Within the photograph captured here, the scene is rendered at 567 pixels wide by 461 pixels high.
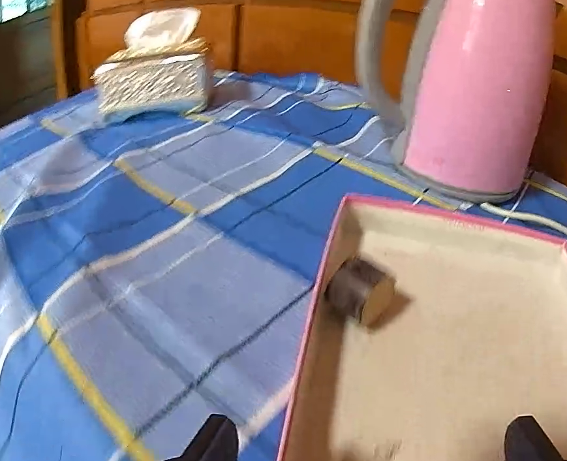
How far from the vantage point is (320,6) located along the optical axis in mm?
605

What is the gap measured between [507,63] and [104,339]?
36.8 cm

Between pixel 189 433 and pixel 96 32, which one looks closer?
pixel 189 433

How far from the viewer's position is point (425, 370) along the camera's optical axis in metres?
0.201

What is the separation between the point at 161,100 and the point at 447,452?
22.19 inches

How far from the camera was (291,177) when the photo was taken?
0.390 meters

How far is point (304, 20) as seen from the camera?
2.085 feet

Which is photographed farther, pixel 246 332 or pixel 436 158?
pixel 436 158

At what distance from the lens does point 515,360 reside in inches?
8.03

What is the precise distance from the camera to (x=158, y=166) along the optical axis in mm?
426

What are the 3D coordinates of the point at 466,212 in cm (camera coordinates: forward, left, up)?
(34.1, -16.6, 2.1)

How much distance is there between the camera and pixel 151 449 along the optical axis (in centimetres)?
16.6

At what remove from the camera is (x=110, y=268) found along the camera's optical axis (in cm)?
27.9

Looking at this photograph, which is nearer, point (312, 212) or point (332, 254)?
point (332, 254)

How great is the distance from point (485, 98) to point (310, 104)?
12.23 inches

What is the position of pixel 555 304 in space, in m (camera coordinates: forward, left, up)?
(0.242, -0.199, -0.049)

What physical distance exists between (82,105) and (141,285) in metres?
0.564

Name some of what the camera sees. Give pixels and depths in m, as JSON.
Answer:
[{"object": "pink-rimmed box", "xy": [504, 333], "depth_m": 0.222}]
